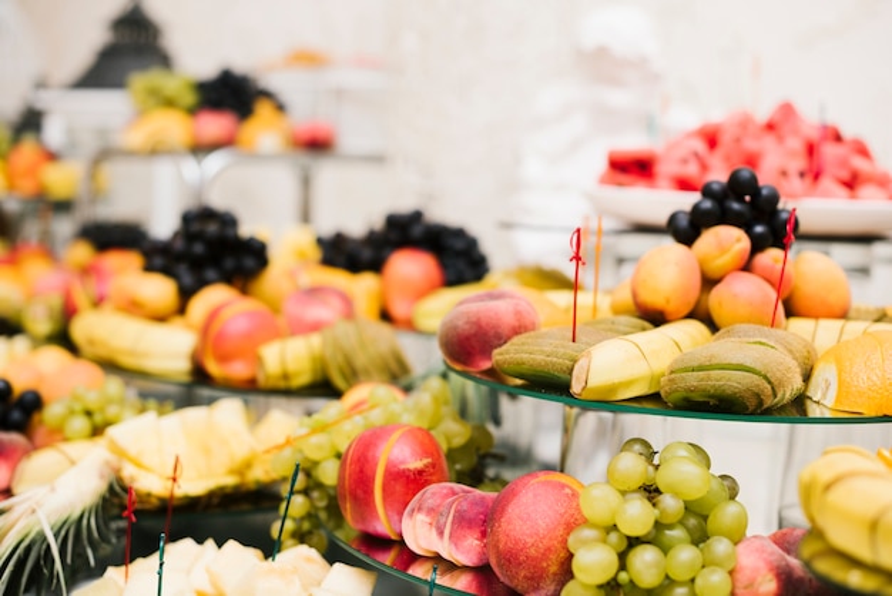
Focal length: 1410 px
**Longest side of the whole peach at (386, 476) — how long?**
The maximum extent of the whole peach at (386, 476) is roughly 78 mm.

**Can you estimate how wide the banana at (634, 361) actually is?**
The banana at (634, 361) has a width of 39 mm.

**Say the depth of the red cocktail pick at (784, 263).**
The photo places the red cocktail pick at (784, 263) at a depth of 921 mm.

